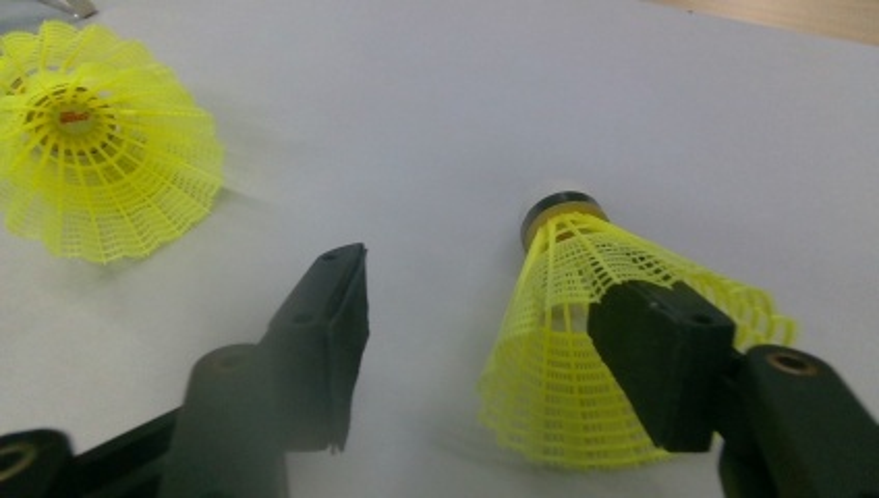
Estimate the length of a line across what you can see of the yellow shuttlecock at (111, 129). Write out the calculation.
True size ≈ 8.5 cm
Opposite edges: (111, 32), (111, 260)
Size in pixels = 260 − 32 = 228 px
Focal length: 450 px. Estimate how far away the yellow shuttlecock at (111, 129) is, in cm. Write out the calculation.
Depth = focal length × true size / size in pixels = 450 × 8.5 / 228 = 16.8 cm
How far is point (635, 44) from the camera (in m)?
0.227
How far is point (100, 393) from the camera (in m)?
0.134
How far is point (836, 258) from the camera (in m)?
0.151
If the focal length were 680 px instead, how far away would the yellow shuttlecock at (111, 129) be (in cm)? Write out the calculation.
Depth = focal length × true size / size in pixels = 680 × 8.5 / 228 = 25.4 cm
